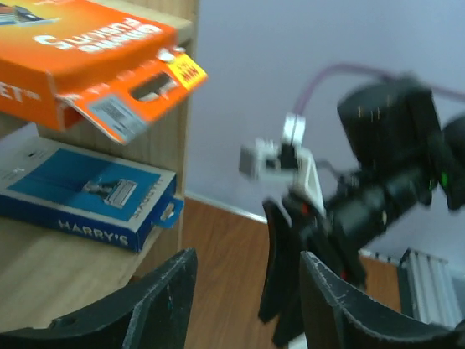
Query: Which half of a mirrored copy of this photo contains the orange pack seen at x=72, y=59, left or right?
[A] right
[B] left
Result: [A] right
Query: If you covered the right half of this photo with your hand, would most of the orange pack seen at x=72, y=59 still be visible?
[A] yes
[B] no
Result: [A] yes
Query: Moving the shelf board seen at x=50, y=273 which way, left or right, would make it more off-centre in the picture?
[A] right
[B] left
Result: [B] left
